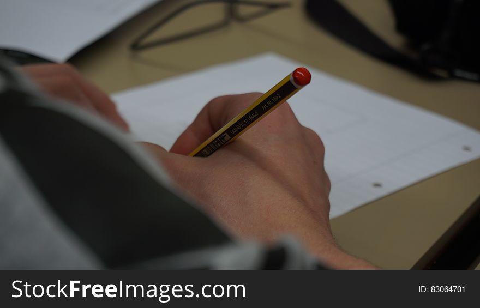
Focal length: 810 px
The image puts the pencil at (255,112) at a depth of 14 inches.
